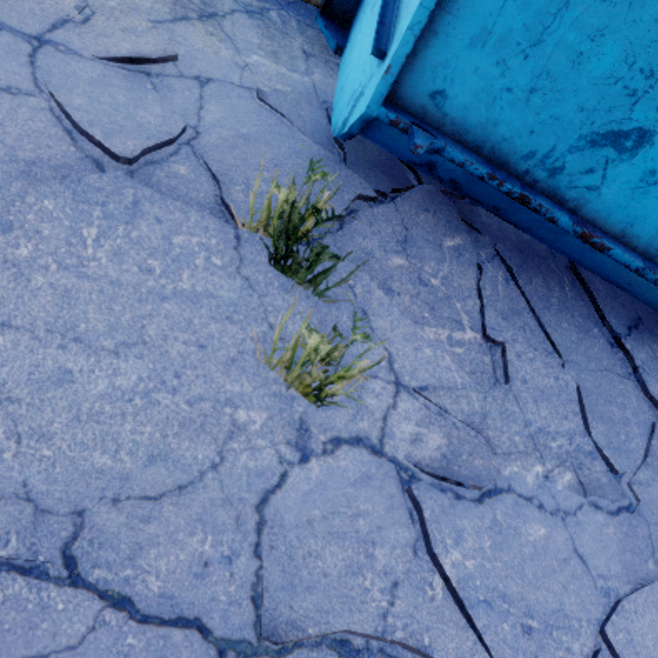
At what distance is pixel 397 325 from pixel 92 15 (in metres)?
2.65

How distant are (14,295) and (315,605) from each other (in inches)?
62.4

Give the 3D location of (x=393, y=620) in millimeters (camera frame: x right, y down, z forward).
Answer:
(236, 1064, 1827)

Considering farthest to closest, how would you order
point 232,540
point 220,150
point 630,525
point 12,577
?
point 220,150, point 630,525, point 232,540, point 12,577

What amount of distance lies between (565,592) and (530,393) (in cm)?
107

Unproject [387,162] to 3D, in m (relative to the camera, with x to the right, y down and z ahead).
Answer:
(0.40, -1.12, 3.87)

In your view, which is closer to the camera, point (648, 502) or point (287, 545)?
point (287, 545)

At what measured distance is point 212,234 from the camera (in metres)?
2.66

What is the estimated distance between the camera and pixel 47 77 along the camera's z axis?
9.65ft

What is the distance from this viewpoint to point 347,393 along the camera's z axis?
7.41 feet

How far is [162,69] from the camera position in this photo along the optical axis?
11.3ft

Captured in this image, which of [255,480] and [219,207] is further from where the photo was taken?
[219,207]

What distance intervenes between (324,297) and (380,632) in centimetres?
157

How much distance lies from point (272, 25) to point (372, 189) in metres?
1.89

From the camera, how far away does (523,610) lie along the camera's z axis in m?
2.09

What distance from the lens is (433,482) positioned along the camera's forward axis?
2.38 m

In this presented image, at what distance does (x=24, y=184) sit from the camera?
2.29 meters

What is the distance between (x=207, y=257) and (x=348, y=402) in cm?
95

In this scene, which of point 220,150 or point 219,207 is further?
point 220,150

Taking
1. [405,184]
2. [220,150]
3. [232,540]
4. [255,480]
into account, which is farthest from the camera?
[405,184]

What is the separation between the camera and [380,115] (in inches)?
113

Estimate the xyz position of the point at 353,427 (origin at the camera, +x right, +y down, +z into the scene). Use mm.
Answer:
(111, 456, 2384)

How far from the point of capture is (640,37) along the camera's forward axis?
242 centimetres
